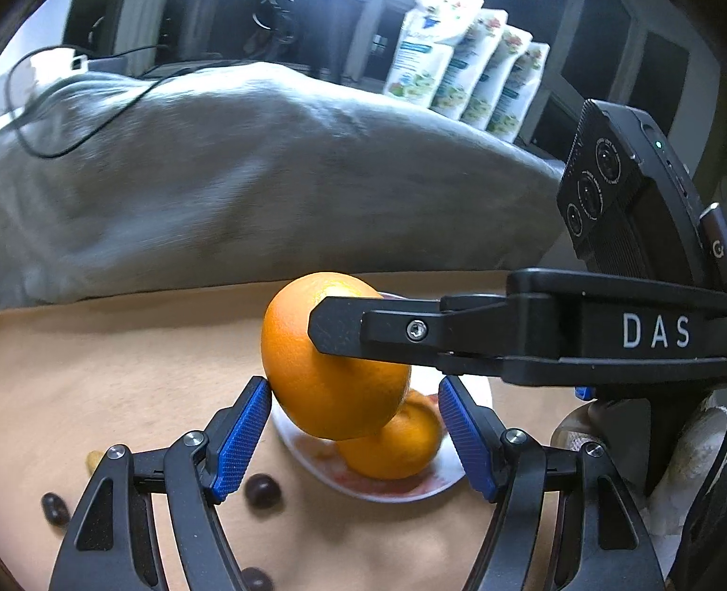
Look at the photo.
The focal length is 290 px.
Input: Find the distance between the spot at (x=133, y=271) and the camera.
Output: 17.9 cm
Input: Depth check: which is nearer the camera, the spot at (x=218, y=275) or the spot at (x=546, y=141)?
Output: the spot at (x=218, y=275)
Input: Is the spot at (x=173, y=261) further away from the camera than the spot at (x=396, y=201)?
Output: no
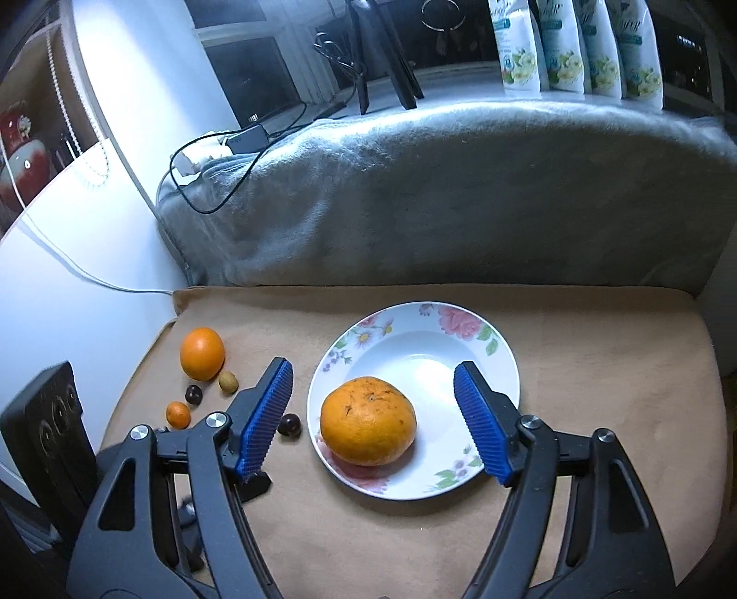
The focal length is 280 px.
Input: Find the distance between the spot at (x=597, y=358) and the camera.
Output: 19.1 cm
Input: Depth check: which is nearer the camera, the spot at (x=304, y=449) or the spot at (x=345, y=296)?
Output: the spot at (x=304, y=449)
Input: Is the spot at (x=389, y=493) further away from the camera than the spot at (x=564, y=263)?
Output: no
